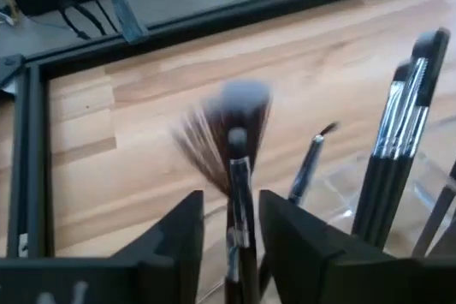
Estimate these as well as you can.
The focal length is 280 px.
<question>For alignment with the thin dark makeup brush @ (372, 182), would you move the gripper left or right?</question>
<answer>Right.</answer>
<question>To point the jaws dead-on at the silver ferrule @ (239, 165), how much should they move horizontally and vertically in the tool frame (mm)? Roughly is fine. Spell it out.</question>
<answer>Right by one millimetre, then up by seventeen millimetres.</answer>
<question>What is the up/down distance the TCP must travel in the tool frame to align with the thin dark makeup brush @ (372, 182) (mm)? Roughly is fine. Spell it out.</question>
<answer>Up by eight millimetres.</answer>
